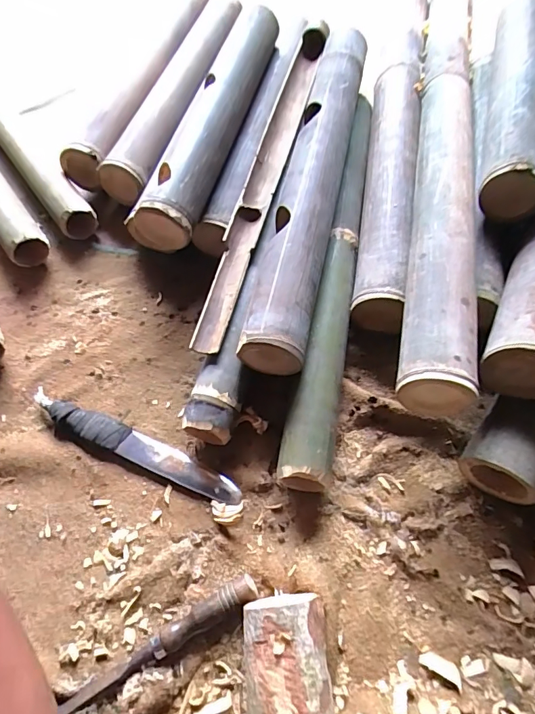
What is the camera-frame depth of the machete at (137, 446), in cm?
52.3
